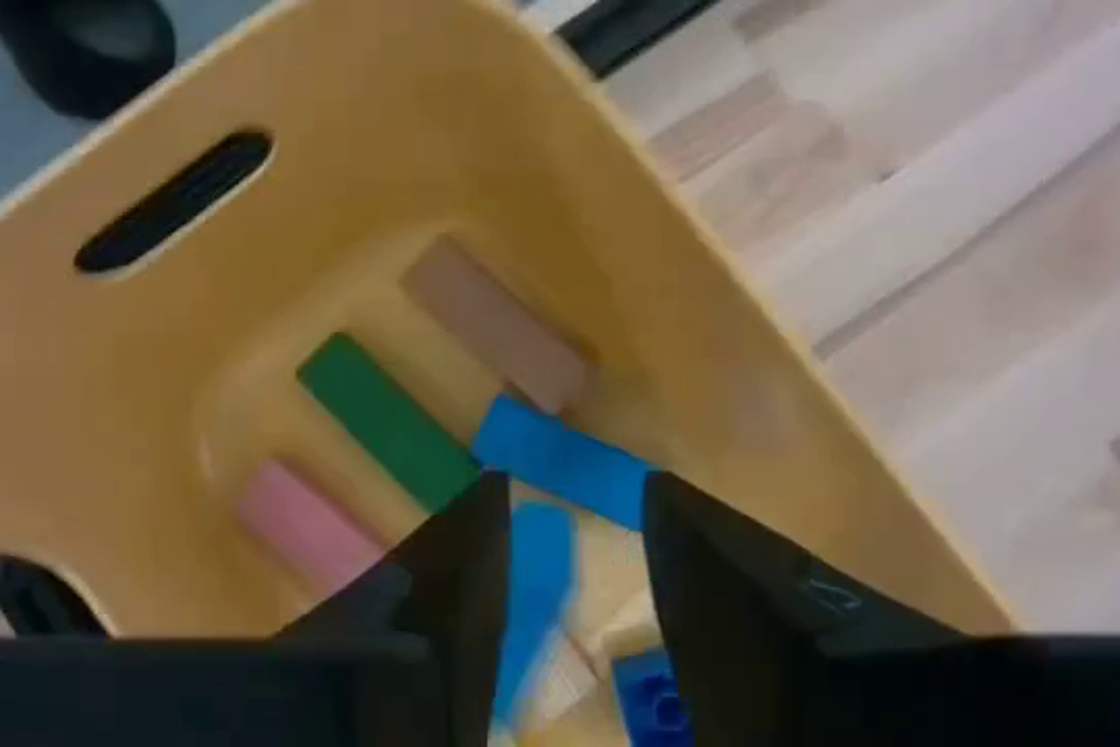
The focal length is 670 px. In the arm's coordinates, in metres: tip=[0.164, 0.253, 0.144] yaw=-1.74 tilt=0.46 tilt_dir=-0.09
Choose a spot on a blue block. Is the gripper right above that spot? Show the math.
Blue block: pixel (569, 465)
Spot straight below the gripper: (563, 473)
Offset right in the picture ≈ 0.002 m
Offset up in the picture ≈ 0.002 m
Picture right, in the arm's axes = (cos(yaw), sin(yaw)) = (cos(-1.74), sin(-1.74)) = (-0.168, -0.986)
Picture up, in the arm's axes = (-sin(yaw), cos(yaw)) = (0.986, -0.168)
Move = offset right · picture right + offset up · picture up = 0.002 · (-0.168, -0.986) + 0.002 · (0.986, -0.168) = (0.002, -0.002) m
Goal = tip + move = (0.164, 0.253) + (0.002, -0.002) = (0.166, 0.251) m
Distance to move = √(0.002² + (-0.002)²) = 0.003 m
Lined up (within 0.02 m)? 0.003 < 0.02, so yes
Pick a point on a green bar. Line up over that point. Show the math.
Green bar: pixel (372, 405)
Spot straight below the gripper: (563, 473)
Offset right in the picture ≈ -0.071 m
Offset up in the picture ≈ 0.024 m
Picture right, in the arm's axes = (cos(yaw), sin(yaw)) = (cos(-1.74), sin(-1.74)) = (-0.168, -0.986)
Picture up, in the arm's axes = (-sin(yaw), cos(yaw)) = (0.986, -0.168)
Move = offset right · picture right + offset up · picture up = -0.071 · (-0.168, -0.986) + 0.024 · (0.986, -0.168) = (0.036, 0.066) m
Goal = tip + move = (0.164, 0.253) + (0.036, 0.066) = (0.200, 0.319) m
Distance to move = √(0.036² + 0.066²) = 0.075 m
Already lined up (within 0.02 m)? 0.075 ≥ 0.02, so no
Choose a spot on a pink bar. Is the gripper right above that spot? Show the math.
Pink bar: pixel (289, 511)
Spot straight below the gripper: (563, 473)
Offset right in the picture ≈ -0.103 m
Offset up in the picture ≈ -0.015 m
Picture right, in the arm's axes = (cos(yaw), sin(yaw)) = (cos(-1.74), sin(-1.74)) = (-0.168, -0.986)
Picture up, in the arm's axes = (-sin(yaw), cos(yaw)) = (0.986, -0.168)
Move = offset right · picture right + offset up · picture up = -0.103 · (-0.168, -0.986) + (-0.015) · (0.986, -0.168) = (0.003, 0.104) m
Goal = tip + move = (0.164, 0.253) + (0.003, 0.104) = (0.167, 0.357) m
Distance to move = √(0.003² + 0.104²) = 0.104 m
Lined up (within 0.02 m)? 0.104 ≥ 0.02, so no
